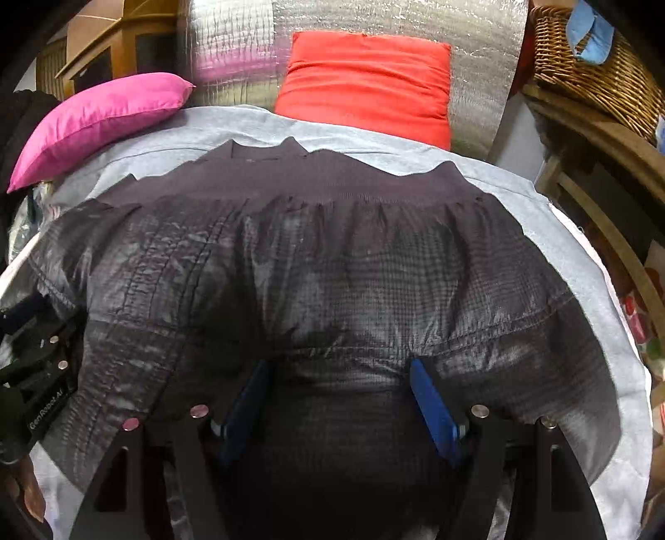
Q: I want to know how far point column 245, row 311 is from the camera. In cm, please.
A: ~11.4 centimetres
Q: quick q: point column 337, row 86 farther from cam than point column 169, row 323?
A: yes
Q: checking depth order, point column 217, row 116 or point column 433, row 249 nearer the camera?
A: point column 433, row 249
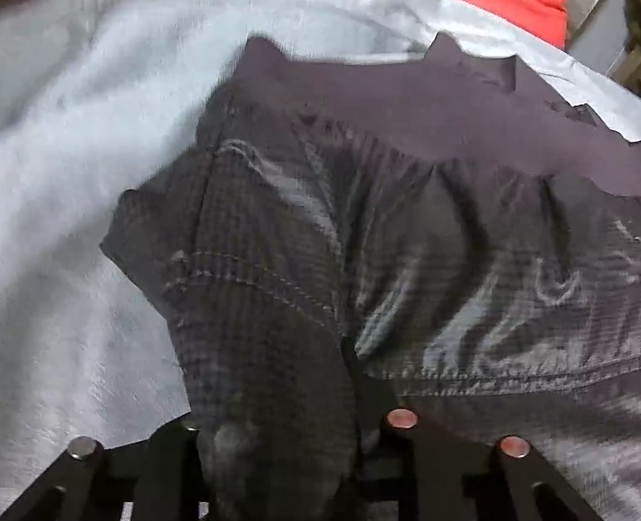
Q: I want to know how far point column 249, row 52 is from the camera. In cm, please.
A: ~20.1 centimetres
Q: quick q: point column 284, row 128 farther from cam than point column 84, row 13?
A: no
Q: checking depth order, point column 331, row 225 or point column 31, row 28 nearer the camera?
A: point column 331, row 225
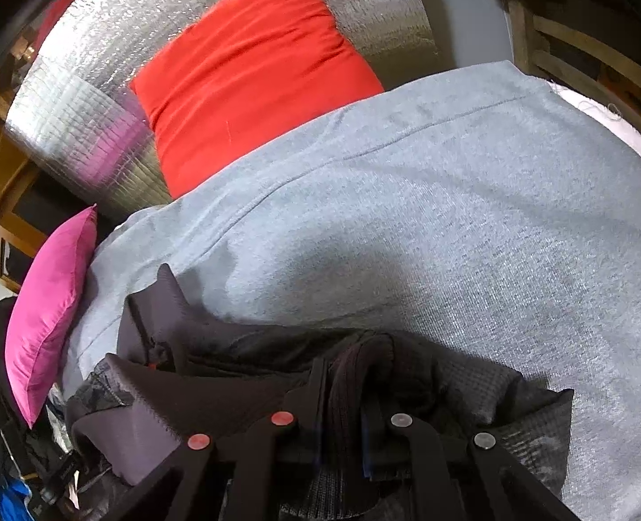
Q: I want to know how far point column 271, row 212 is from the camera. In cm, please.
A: ~25.3 centimetres
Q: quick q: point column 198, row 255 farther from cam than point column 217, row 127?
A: no
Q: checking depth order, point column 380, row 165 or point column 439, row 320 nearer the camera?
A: point column 439, row 320
